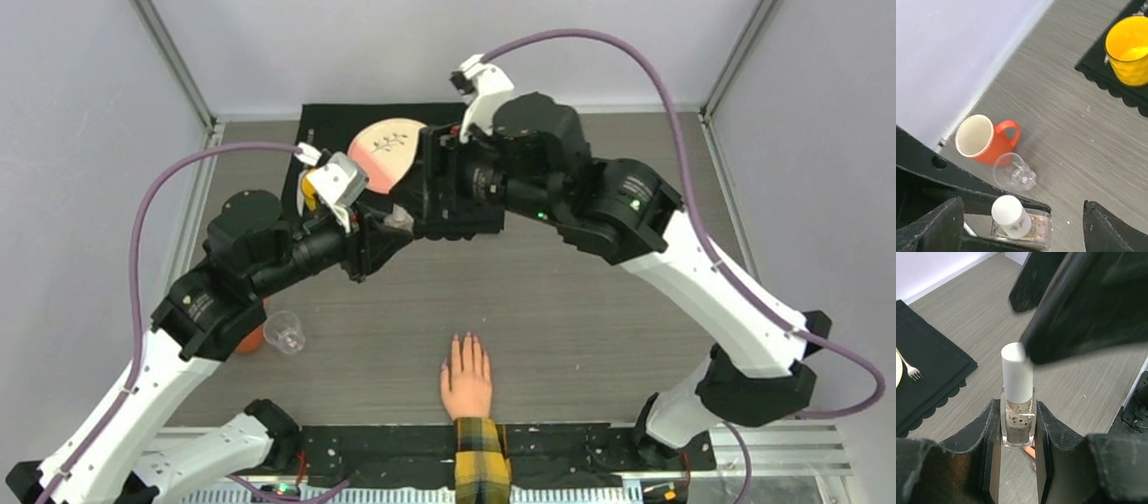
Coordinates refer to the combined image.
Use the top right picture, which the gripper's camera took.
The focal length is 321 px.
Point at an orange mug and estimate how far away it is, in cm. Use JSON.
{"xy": [981, 138], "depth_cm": 61.6}
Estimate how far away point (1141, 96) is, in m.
0.57
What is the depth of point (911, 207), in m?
0.20
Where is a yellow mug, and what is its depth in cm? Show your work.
Position in the image: (1134, 49)
Opposite edges: (1133, 16), (1133, 86)
Size in the image = 86 - 16 = 70 px
Physical size ≈ 11.6 cm
Distance = focal length · physical size / size in the image = 321 · 11.6 / 70 = 53.2 cm
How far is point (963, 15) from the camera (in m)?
0.67
